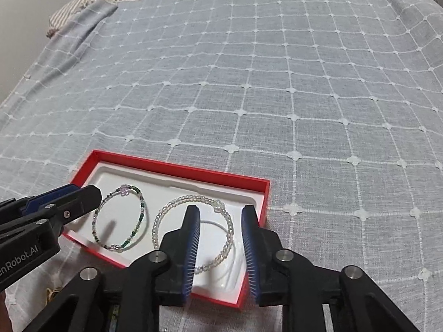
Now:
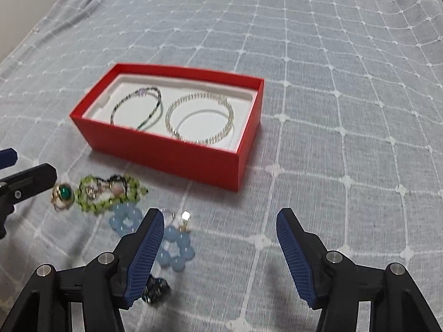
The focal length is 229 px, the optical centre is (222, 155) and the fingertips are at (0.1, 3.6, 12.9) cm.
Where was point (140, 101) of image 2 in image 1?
[122, 204]
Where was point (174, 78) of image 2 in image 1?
[159, 175]
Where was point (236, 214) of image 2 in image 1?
out of view
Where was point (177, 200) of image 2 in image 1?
[176, 320]
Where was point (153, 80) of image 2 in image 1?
[136, 174]
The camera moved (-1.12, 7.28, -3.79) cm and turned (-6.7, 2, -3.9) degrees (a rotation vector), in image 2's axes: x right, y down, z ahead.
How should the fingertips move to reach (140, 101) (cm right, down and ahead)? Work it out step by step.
Match in image 1: (122, 204)
Lens distortion: too large to triangulate
Estimated depth ≈ 22.5 cm
Right of the camera ≈ -8.6 cm
Down from the camera ≈ -5.7 cm
From the fingertips = (right, down, depth) − fingertips = (-8.6, -5.7, 22.5) − (0.1, 3.6, 12.9) = (-8.7, -9.3, 9.6) cm
Would closing now pinch that exact spot? no
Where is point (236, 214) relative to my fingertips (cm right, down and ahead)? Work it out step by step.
Match in image 1: out of view, so can't triangulate
Estimated depth ≈ 18.8 cm
Right of the camera = (x − centre x) × depth / focal length = (236 − 222) × 18.8 / 229 = 1.1 cm
Down from the camera = (y − centre y) × depth / focal length = (214 − 155) × 18.8 / 229 = 4.8 cm
From the fingertips = (right, down, depth) − fingertips = (1.1, 4.8, 18.8) − (0.1, 3.6, 12.9) = (1.0, 1.2, 5.9) cm
Would closing now pinch that exact spot? no
